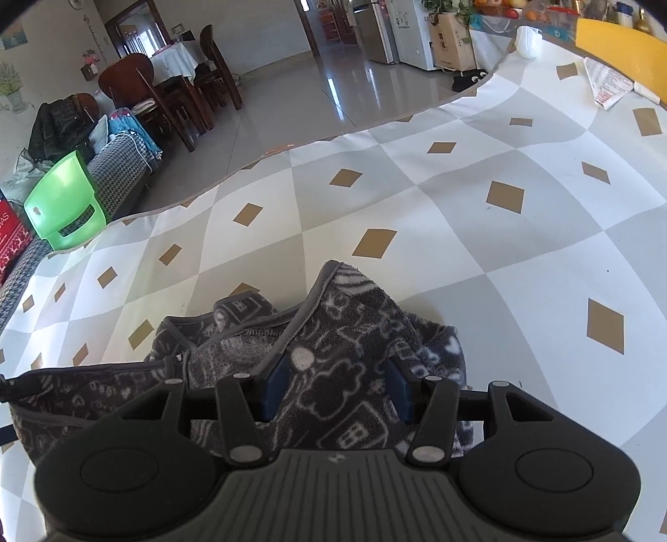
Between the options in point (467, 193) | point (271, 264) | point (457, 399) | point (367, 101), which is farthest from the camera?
point (367, 101)

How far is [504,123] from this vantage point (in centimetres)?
43.0

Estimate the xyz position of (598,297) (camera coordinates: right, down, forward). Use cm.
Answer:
(23.4, 0.7, 20.3)

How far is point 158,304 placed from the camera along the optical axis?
0.41 metres

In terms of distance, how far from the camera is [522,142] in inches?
14.53

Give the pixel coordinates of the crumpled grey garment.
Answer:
(333, 353)

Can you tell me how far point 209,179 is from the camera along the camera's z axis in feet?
4.24

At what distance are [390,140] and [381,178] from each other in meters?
0.14

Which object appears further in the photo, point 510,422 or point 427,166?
point 427,166

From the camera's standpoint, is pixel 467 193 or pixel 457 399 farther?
pixel 467 193

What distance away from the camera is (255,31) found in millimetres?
2861

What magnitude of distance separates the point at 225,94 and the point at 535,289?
2966mm

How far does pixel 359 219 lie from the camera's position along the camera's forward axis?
38.0 cm

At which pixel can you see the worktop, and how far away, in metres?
[520,250], 0.258 metres

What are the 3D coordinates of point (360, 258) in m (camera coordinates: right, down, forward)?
(0.026, -0.032, 0.324)

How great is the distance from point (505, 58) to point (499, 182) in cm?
42.5

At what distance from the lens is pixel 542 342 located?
197 mm

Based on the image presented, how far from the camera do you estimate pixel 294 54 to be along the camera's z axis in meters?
3.28

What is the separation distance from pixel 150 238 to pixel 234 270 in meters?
0.32
